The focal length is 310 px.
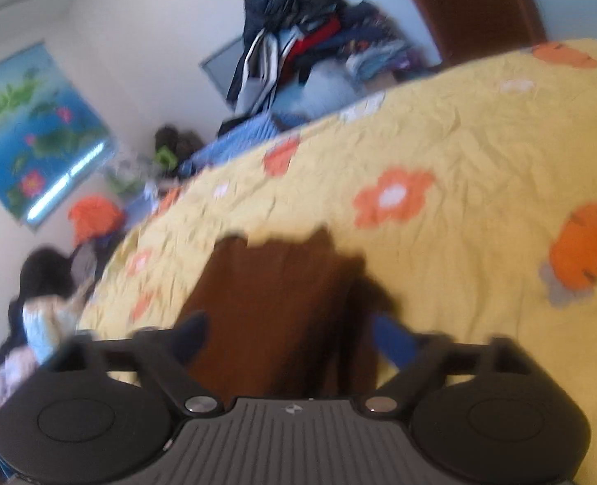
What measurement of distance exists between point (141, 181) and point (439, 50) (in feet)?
8.484

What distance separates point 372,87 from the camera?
5.864ft

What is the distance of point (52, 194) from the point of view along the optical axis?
1.860 metres

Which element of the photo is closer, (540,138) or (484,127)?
(540,138)

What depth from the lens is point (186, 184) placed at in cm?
93.5

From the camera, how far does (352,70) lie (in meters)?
1.717

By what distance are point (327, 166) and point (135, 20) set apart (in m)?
2.946

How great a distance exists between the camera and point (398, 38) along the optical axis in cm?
168.8

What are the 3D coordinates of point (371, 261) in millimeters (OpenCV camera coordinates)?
(67, 17, 276)

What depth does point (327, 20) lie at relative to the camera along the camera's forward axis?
4.952 ft

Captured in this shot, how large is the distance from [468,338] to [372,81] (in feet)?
6.498

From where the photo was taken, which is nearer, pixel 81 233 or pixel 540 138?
pixel 540 138

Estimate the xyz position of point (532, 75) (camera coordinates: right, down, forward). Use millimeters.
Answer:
(364, -260, 318)

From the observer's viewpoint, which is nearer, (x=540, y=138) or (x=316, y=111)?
(x=540, y=138)

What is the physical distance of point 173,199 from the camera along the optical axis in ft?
2.799

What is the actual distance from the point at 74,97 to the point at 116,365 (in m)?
3.174

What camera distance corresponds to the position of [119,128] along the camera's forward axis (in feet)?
8.171

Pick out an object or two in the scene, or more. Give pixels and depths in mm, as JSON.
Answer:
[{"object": "person", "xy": [45, 304], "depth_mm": 662}]
